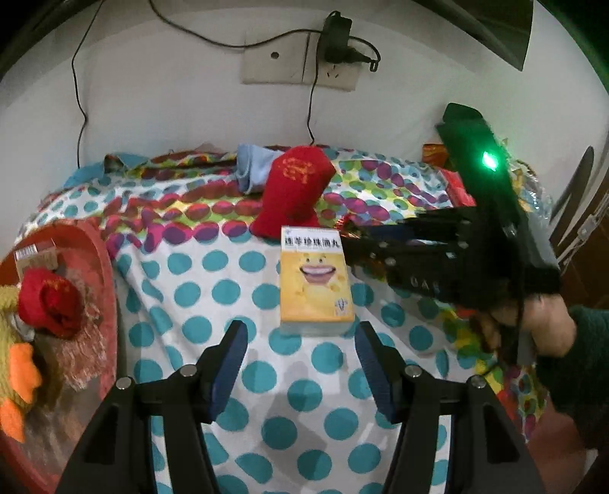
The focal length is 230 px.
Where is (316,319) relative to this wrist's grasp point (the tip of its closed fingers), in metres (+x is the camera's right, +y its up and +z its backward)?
(0.011, -0.003, -0.023)

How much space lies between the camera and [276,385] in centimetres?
14.7

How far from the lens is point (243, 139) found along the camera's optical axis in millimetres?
325

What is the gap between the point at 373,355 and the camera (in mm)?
88

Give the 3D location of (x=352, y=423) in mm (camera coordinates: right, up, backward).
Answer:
(37, -114, -134)

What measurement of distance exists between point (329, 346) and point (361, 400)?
50 mm

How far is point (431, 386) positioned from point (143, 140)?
1.397 feet

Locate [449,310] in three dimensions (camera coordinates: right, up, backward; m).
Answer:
(0.151, -0.050, -0.200)

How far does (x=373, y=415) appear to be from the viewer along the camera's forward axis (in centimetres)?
13.8

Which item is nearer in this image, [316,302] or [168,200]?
[316,302]

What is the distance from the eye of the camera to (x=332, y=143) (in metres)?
0.363

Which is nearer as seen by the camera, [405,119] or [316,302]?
[316,302]

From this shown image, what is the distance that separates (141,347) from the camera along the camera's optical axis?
144 mm

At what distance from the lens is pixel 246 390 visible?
0.142 m

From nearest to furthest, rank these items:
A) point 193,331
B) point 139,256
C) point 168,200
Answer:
point 193,331, point 139,256, point 168,200

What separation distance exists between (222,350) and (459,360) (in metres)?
0.205

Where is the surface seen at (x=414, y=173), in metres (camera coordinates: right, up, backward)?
(0.196, 0.153, -0.348)

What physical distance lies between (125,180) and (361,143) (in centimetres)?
39.7

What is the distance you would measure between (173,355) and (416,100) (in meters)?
0.495

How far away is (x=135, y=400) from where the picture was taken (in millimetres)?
54

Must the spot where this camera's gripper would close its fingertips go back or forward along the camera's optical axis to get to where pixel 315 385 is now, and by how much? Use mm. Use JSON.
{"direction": "forward", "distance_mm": 20}

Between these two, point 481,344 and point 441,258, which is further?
point 481,344

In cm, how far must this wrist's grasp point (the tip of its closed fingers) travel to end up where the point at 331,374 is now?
5.9

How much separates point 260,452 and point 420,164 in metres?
0.518

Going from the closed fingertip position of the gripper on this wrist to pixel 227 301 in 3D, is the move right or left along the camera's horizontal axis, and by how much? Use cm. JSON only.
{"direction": "left", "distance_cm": 5.9}

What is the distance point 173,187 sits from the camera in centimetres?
26.4

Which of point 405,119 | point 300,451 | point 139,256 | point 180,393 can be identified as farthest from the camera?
point 405,119
